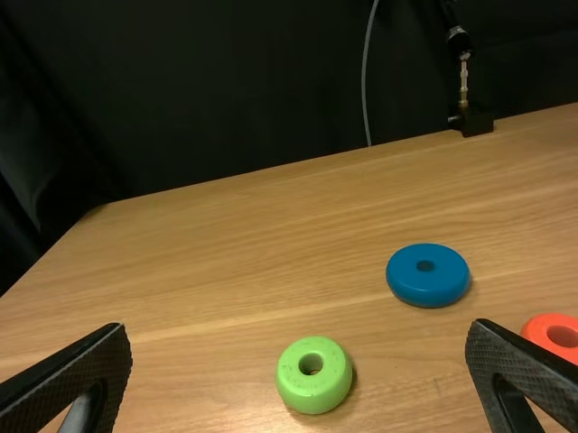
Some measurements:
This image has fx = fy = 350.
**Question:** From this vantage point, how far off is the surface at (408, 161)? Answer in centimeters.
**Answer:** 52.0 cm.

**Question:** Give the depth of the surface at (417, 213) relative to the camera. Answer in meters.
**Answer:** 0.398 m.

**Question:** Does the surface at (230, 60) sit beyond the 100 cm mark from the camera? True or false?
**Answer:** False.

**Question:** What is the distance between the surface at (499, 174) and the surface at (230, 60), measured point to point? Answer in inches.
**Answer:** 18.3 in.

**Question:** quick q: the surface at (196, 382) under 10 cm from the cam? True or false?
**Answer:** False.

